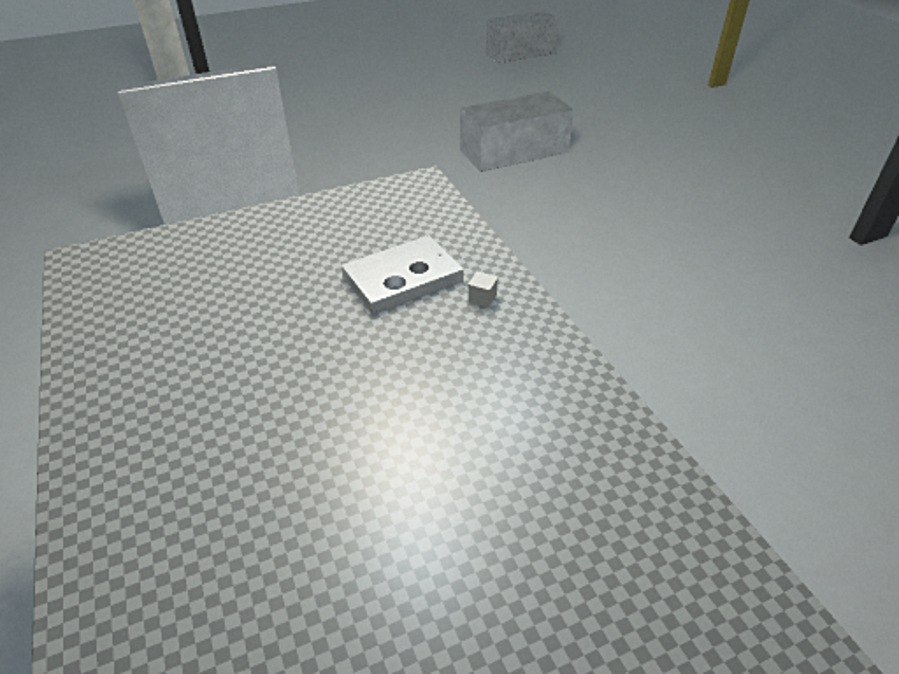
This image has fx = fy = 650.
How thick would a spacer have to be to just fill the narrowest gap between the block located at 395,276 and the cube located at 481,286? around 0.031 m
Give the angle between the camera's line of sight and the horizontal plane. around 43°
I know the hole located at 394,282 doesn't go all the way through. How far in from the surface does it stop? around 0.025 m
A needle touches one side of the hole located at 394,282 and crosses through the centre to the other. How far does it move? around 0.039 m
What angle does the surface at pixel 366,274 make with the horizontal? around 0°
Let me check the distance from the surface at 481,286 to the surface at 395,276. around 0.152 m
